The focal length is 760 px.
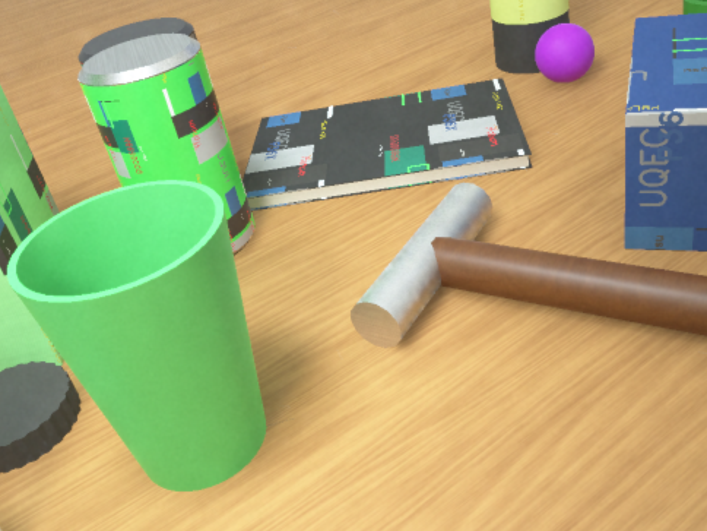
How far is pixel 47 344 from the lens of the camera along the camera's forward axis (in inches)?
15.17

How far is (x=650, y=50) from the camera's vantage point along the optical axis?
39.5 cm

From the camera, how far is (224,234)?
269 millimetres

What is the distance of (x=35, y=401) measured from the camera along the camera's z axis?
0.351 m

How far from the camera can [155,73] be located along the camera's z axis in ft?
1.241

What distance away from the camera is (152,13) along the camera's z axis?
0.982 metres

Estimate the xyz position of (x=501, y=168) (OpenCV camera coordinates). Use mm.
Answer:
(93, -60, 472)

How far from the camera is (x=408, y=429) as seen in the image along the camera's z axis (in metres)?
0.313

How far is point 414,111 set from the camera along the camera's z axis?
547 millimetres

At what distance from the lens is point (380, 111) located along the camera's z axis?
22.00 inches
